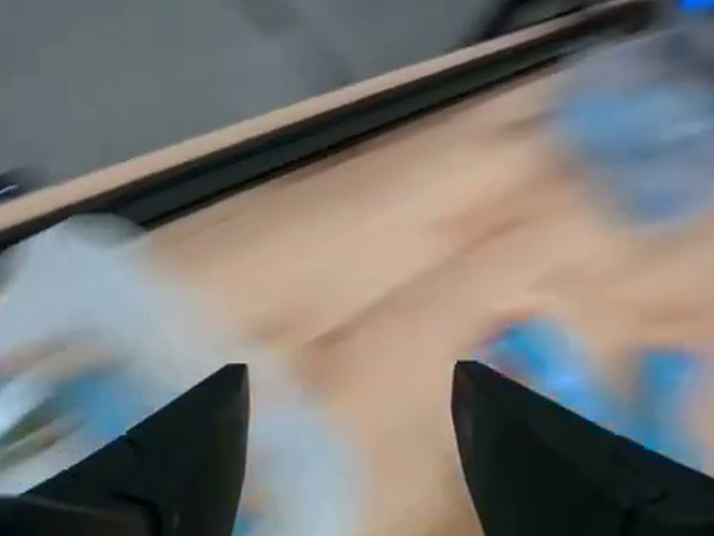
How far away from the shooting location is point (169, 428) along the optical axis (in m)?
0.074

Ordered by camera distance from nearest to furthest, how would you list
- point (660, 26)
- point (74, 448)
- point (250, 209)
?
point (74, 448)
point (250, 209)
point (660, 26)

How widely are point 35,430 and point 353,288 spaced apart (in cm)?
18.0

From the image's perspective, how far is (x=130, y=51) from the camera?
1510 millimetres

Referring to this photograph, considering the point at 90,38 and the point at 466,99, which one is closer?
the point at 466,99

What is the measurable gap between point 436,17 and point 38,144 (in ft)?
4.900

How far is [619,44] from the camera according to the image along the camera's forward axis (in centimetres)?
52.3

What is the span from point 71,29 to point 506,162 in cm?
144.3

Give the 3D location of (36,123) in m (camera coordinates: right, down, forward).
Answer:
(-0.728, -0.330, 1.269)

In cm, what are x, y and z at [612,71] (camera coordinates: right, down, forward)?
(18.0, -14.0, 43.6)

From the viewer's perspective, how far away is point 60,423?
20.9 centimetres

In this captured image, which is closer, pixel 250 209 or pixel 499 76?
pixel 250 209

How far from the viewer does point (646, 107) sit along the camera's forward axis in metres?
0.453

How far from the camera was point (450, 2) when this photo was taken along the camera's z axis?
7.416ft

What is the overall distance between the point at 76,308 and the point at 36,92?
1350mm

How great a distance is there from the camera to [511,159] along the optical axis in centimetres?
45.2

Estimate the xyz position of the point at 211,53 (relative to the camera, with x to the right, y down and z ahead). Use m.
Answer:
(-0.410, -0.600, 1.615)

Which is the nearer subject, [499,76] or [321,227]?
[321,227]

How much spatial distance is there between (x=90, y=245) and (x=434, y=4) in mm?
2258

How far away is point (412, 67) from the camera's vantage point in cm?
45.8

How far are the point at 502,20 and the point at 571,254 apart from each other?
0.922ft

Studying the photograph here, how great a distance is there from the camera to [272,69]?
5.494ft

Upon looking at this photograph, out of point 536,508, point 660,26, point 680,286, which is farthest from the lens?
point 660,26
